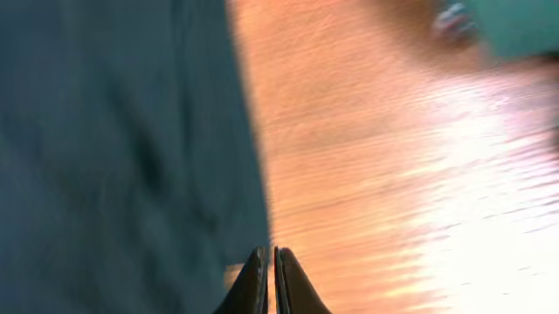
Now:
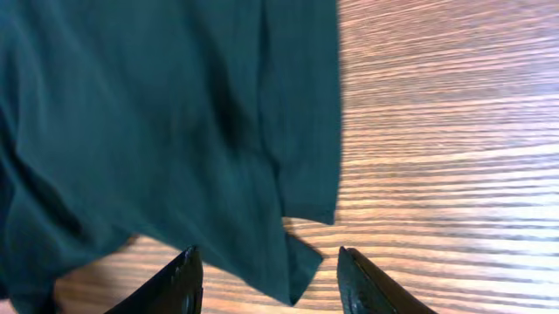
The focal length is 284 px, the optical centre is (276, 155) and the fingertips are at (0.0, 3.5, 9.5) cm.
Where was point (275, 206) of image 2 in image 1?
[214, 261]
